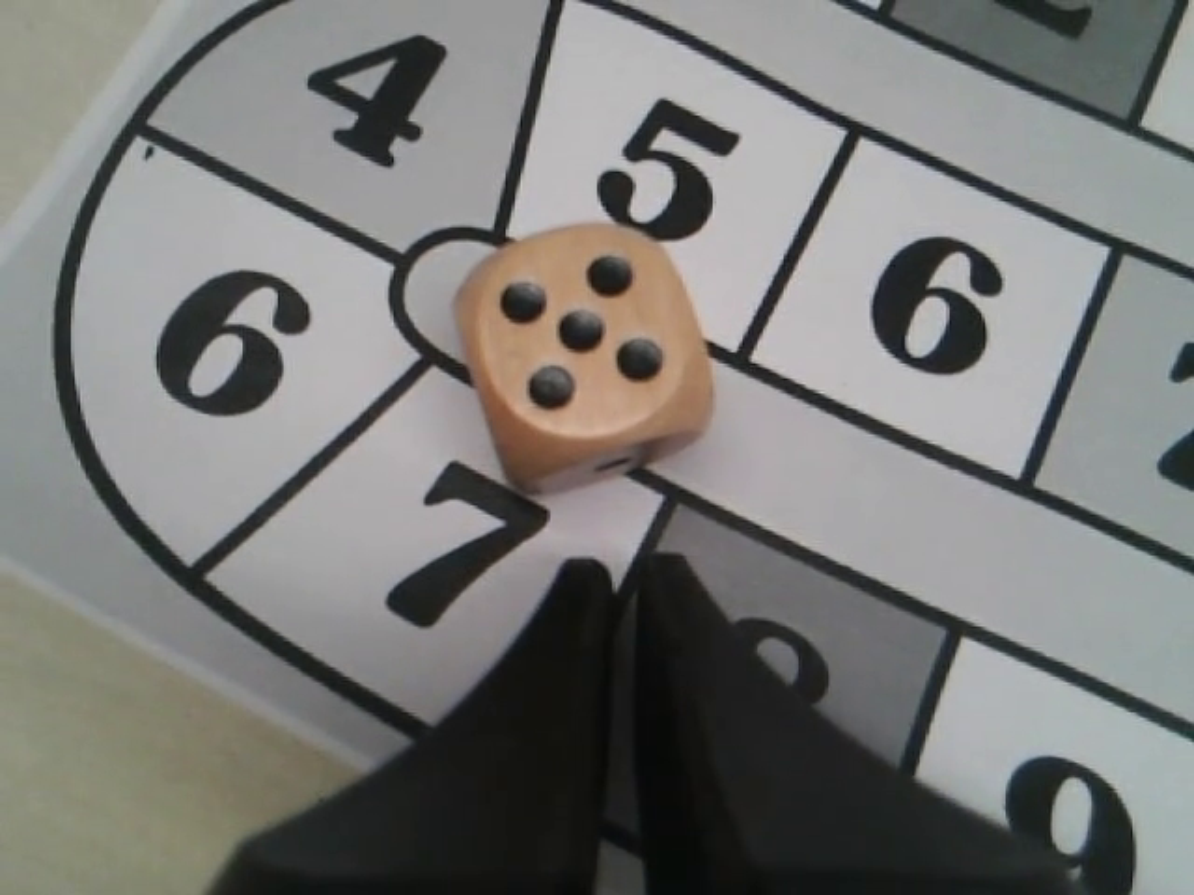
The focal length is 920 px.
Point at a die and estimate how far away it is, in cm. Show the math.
Pixel: (583, 353)
Edges: (474, 387), (695, 314)
Apparent span = √((695 - 474)² + (387 - 314)²) = 233 px
Real span ≈ 2.9 cm
Depth = focal length × real span / apparent span = 920 × 2.9 / 233 = 11.5 cm
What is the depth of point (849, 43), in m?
0.157
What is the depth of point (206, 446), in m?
0.135
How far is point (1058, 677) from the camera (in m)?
0.134
